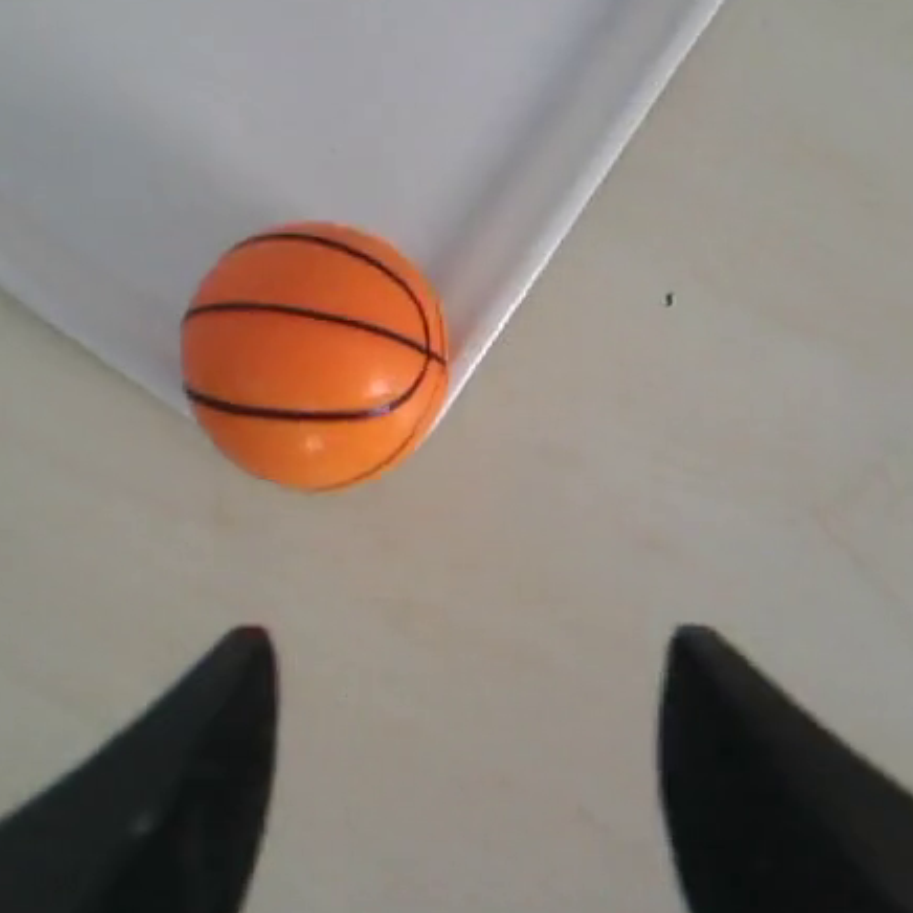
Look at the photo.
Q1. Which is in closer range of the fingertips, the orange ball at (317, 344) or the tray at (84, 130)?
A1. Looks like the orange ball.

